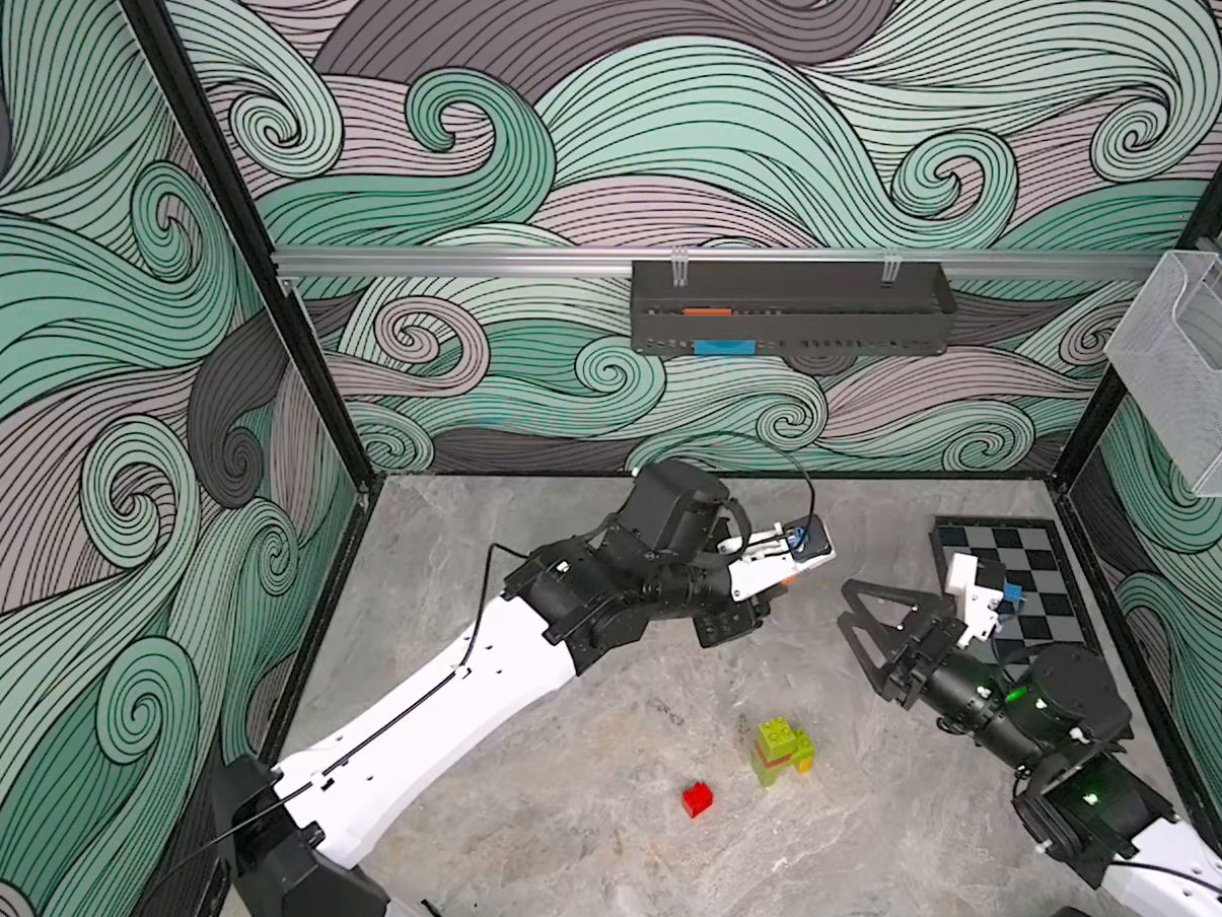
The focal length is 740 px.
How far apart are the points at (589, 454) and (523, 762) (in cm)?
52.8
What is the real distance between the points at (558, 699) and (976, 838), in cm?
53.8
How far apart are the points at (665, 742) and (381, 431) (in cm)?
69.9
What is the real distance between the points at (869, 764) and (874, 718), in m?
0.064
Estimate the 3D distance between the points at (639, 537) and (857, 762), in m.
0.543
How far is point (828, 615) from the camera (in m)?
1.054
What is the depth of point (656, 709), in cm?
96.5
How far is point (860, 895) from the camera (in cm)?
81.8
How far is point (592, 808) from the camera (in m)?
0.881
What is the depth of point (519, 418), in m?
1.240
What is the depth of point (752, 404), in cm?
117.8
